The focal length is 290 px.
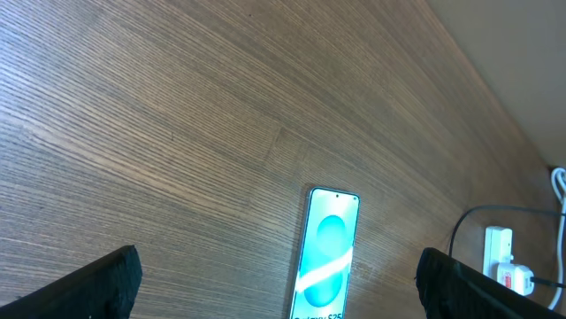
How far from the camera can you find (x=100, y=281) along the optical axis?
7.4 centimetres

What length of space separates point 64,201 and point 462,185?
0.518 m

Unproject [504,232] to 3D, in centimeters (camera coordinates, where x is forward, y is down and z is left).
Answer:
(48.6, 12.4, -38.0)

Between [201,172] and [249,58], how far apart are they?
112 mm

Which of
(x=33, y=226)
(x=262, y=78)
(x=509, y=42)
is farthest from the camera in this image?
(x=509, y=42)

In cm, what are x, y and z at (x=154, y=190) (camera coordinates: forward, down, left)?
(21.6, 2.2, 9.8)

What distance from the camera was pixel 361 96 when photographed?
1.108ft

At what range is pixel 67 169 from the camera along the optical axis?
0.188 metres

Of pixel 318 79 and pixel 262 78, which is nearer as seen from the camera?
pixel 262 78

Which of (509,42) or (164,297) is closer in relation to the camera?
(164,297)

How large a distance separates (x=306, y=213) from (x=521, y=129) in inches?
22.96

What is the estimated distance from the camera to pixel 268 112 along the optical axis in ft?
0.886

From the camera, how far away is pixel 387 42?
364mm

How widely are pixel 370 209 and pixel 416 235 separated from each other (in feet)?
0.341

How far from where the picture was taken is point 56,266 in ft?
0.604

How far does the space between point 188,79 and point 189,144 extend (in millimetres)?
53

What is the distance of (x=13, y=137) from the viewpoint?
0.174m

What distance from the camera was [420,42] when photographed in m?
0.404

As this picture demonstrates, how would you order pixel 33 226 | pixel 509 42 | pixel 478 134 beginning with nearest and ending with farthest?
pixel 33 226, pixel 509 42, pixel 478 134

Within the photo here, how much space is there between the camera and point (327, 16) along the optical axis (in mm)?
310

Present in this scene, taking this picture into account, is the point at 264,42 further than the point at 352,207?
No

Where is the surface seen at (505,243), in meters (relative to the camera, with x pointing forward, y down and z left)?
(0.485, 0.142, -0.380)

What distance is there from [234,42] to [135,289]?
0.216 m
